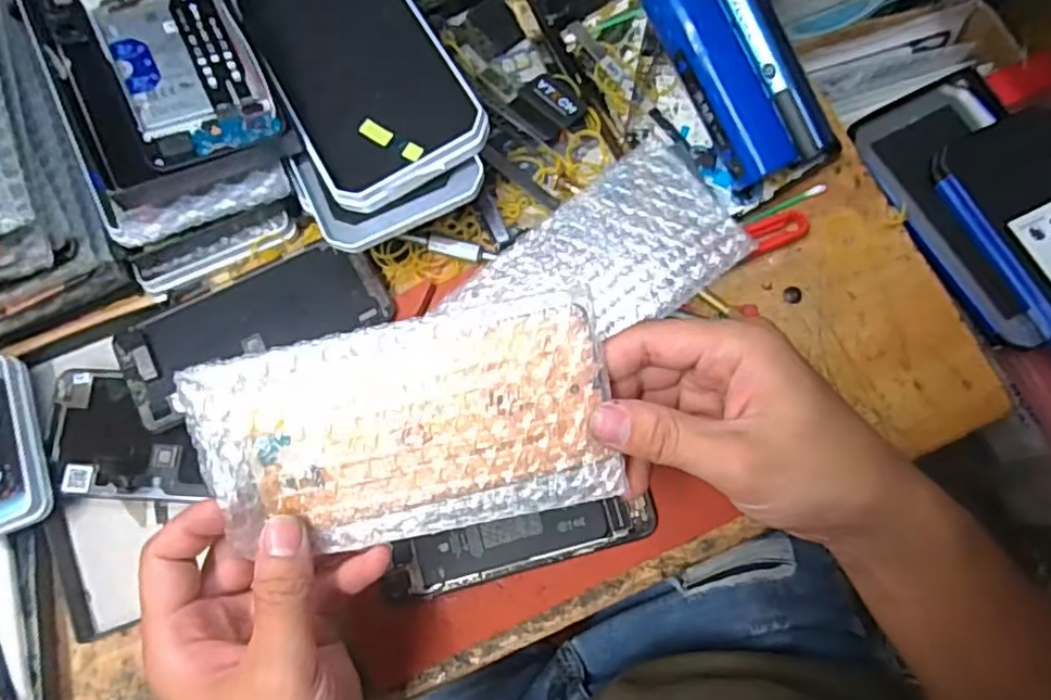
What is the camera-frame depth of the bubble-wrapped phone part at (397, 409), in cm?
27.8
